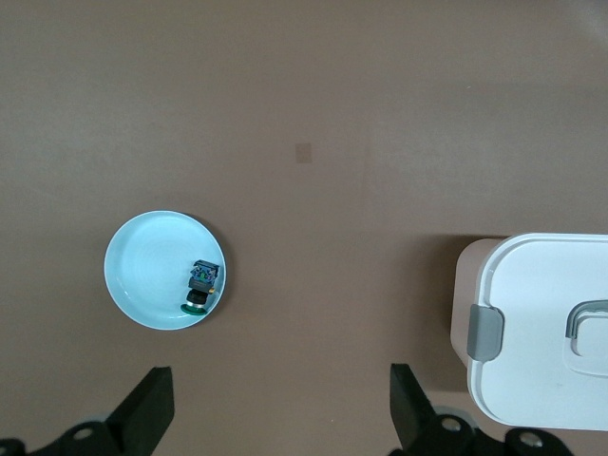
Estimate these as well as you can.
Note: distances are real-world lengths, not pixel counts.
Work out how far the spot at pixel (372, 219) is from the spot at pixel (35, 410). 63cm
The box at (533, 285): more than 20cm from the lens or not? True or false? true
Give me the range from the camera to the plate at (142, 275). 57cm
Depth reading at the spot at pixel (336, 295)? 58cm
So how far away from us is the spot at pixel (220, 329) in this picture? 59cm
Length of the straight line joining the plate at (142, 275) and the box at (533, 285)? 54cm
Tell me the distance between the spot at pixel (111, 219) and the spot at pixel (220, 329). 24cm
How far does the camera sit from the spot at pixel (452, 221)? 57cm
